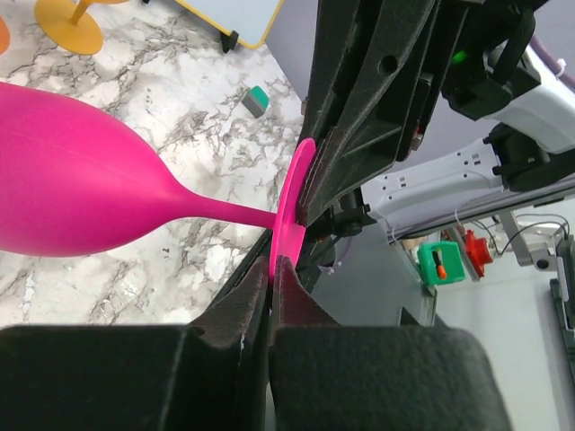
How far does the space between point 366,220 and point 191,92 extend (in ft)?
1.14

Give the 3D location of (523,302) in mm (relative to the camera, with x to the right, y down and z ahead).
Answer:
(1709, 604, 2556)

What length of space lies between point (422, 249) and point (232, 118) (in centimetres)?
72.0

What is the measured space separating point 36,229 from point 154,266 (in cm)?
29.9

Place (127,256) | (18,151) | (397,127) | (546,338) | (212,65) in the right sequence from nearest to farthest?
(18,151)
(397,127)
(127,256)
(212,65)
(546,338)

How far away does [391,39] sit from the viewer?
15.0cm

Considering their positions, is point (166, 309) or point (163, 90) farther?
point (163, 90)

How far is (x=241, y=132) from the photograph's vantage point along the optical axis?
624 mm

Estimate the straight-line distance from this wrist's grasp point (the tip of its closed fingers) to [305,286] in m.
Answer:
0.49

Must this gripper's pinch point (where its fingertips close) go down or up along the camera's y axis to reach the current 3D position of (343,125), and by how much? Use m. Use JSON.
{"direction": "up", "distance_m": 0.062}

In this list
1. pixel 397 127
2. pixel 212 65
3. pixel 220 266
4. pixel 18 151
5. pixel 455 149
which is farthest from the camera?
pixel 455 149

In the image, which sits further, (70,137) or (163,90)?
(163,90)

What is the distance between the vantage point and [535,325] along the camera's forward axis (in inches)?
93.93

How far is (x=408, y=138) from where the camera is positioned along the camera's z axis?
198 millimetres

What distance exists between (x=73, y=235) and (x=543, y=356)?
2805 millimetres

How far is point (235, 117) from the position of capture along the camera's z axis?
0.62 metres

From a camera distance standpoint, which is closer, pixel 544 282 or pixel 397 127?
pixel 397 127

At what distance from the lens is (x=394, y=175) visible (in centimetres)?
54.7

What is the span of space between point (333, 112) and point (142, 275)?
33.5cm

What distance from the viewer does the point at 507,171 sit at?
46.1 cm

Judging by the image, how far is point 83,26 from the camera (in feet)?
1.45

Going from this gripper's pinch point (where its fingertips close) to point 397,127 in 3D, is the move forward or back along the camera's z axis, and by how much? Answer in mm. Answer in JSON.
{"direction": "forward", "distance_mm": 38}

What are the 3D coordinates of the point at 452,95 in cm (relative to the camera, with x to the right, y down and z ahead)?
(12.4, -9.5, 26.7)

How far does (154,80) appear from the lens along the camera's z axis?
508 millimetres

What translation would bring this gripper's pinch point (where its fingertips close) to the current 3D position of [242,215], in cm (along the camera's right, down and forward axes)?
(-1.4, -2.1, 0.6)

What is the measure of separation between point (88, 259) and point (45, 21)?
0.940 feet

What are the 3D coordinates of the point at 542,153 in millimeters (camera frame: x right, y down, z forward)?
(316, -83, 437)
